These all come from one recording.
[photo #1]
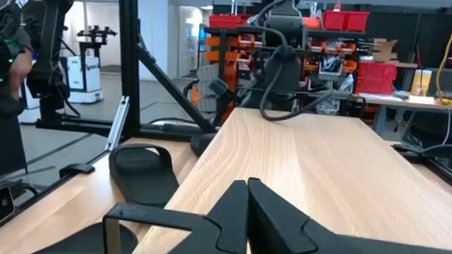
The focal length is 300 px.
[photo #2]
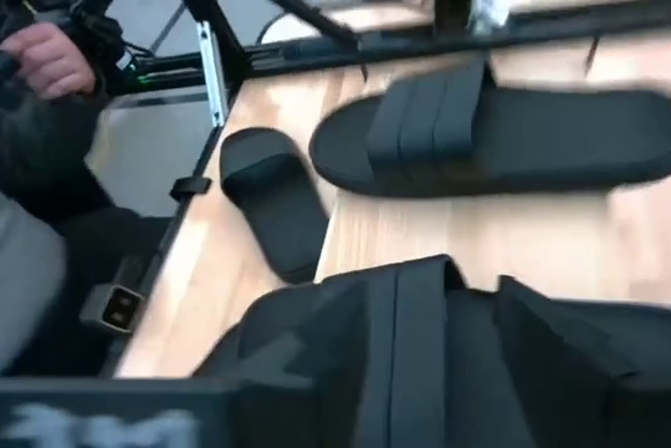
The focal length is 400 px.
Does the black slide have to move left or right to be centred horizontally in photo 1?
right
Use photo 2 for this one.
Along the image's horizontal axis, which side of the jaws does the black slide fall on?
right
